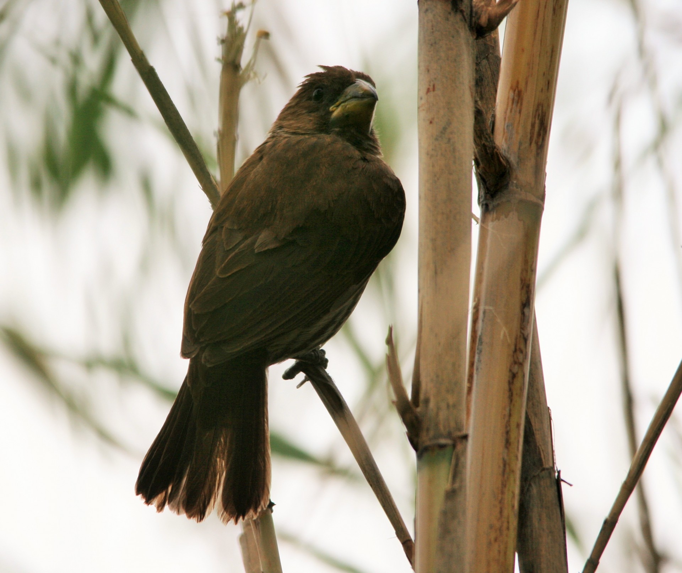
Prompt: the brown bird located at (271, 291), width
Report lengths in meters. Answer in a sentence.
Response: The width of the brown bird located at (271, 291) is 0.056 meters.

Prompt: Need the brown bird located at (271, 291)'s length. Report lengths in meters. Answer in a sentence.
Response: Measured end to end, the brown bird located at (271, 291) is approximately 0.170 meters.

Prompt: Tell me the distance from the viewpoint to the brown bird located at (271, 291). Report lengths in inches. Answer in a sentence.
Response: In camera coordinates, the brown bird located at (271, 291) has a depth of 15.6 inches.

